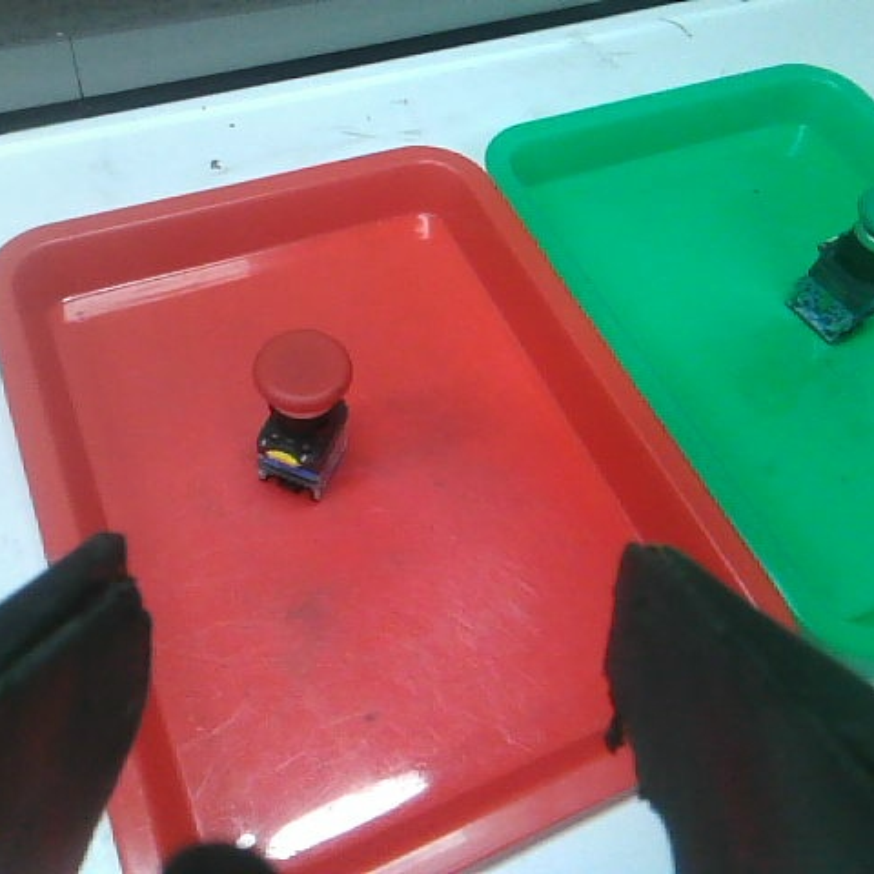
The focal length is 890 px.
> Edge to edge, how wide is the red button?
0.037 meters
